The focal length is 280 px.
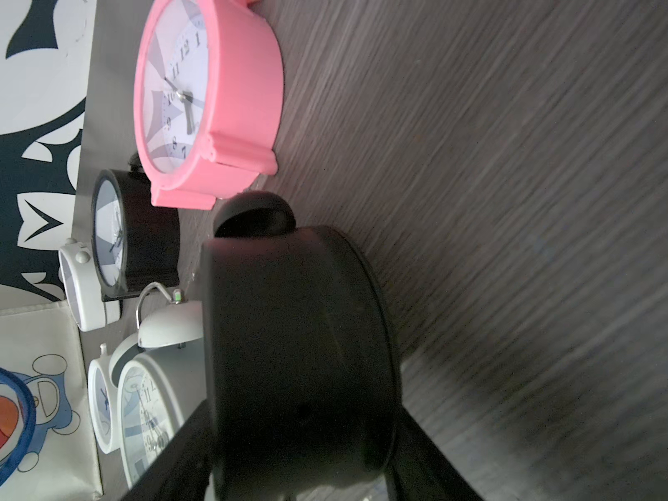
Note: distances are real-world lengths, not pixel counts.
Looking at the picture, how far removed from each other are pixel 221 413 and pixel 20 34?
1.782 feet

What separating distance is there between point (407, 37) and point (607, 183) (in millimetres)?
79

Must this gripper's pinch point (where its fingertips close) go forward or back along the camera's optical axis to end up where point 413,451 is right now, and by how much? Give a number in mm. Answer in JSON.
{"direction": "back", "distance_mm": 23}

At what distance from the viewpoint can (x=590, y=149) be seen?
0.271 feet

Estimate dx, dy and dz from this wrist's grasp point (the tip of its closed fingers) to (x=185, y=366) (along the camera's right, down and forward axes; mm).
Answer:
(-81, 13, 65)

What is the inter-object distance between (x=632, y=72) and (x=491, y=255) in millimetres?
53

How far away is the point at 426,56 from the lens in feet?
0.349

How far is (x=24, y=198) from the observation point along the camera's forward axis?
0.424 metres

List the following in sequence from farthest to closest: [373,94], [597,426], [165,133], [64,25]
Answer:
[64,25] → [165,133] → [373,94] → [597,426]

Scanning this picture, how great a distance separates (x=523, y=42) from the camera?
0.295 ft

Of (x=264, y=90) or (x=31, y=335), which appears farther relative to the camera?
(x=31, y=335)

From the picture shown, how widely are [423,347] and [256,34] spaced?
0.159m

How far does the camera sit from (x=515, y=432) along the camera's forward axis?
3.79 inches

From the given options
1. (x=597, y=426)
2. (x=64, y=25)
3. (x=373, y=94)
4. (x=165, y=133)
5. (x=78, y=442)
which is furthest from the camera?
(x=78, y=442)

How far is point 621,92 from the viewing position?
0.079 meters

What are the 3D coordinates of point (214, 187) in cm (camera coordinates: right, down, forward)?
(-7.0, -3.4, 15.7)

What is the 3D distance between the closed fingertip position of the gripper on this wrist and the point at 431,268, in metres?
0.064

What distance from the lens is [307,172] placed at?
146 mm

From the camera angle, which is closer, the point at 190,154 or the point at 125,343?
the point at 190,154

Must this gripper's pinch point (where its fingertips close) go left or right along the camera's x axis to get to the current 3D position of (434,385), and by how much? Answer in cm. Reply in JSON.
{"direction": "right", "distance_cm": 4.6}

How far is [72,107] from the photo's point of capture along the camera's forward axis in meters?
0.398

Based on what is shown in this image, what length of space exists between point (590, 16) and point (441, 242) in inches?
2.65

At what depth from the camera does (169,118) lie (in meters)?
0.167

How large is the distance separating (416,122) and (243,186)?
104mm

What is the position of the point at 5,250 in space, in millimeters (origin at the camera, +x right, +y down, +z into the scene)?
(-586, 0, 447)

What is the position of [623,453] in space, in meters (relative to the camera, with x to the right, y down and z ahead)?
(0.077, 0.051, 0.082)

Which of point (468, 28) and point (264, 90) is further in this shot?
point (264, 90)
